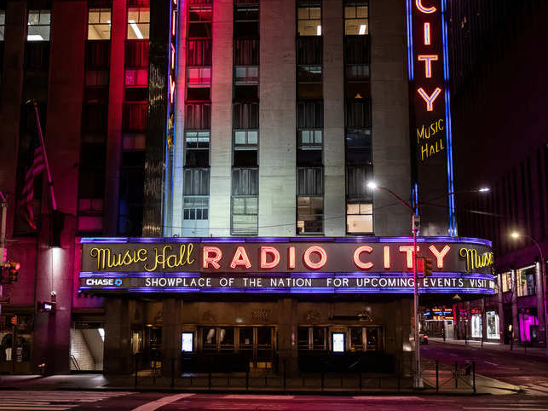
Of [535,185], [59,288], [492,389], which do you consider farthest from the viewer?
[535,185]

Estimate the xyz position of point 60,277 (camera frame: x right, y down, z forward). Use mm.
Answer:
(-12746, 4292, 35386)

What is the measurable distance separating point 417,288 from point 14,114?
26807mm

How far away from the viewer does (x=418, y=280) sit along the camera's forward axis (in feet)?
104

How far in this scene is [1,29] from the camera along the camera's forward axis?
38.6m

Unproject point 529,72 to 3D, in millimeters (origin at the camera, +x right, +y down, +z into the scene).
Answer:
(32898, -17164, 77439)

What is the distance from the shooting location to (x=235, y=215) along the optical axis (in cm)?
3747

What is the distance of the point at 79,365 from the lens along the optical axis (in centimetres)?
3546

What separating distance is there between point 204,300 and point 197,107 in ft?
40.7

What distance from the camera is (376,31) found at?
38.7 m

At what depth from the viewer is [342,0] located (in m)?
39.2

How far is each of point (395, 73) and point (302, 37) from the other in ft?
21.3

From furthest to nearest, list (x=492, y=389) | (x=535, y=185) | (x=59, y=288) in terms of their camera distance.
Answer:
(x=535, y=185) > (x=59, y=288) > (x=492, y=389)

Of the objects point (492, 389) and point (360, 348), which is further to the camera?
point (360, 348)

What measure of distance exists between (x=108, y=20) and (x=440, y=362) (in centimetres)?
3372

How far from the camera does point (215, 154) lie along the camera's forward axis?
3804 cm

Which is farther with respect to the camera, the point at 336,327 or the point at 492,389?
the point at 336,327

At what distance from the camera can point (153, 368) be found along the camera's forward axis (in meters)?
32.5

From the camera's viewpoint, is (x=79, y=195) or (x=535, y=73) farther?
(x=535, y=73)

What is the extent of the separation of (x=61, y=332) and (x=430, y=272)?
70.4 ft

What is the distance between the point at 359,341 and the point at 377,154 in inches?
457

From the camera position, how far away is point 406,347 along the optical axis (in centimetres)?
3210

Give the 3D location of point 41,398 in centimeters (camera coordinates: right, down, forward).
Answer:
(-937, 778, 2391)
